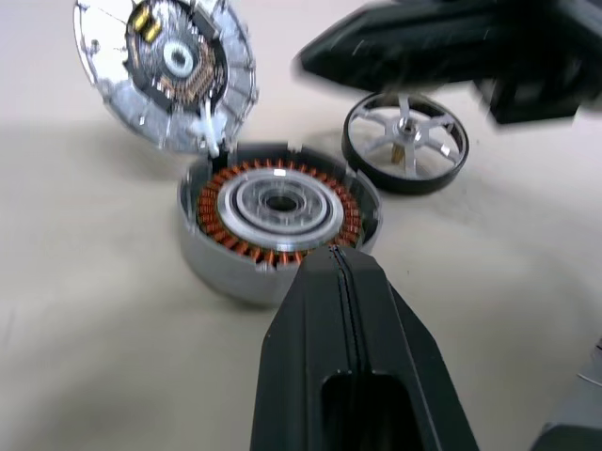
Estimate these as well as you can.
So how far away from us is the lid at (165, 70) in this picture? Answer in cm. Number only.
17.0
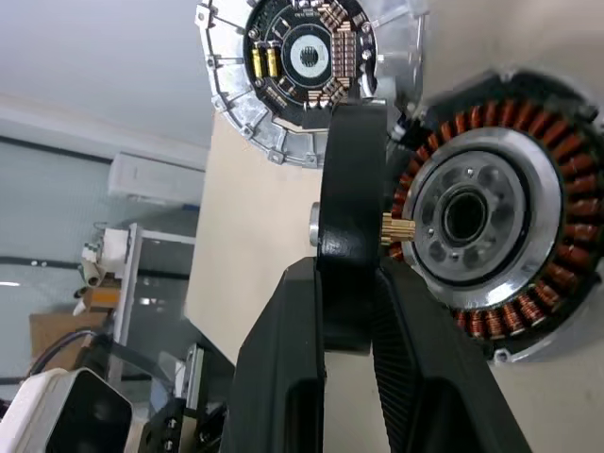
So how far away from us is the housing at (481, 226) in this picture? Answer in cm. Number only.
12.3
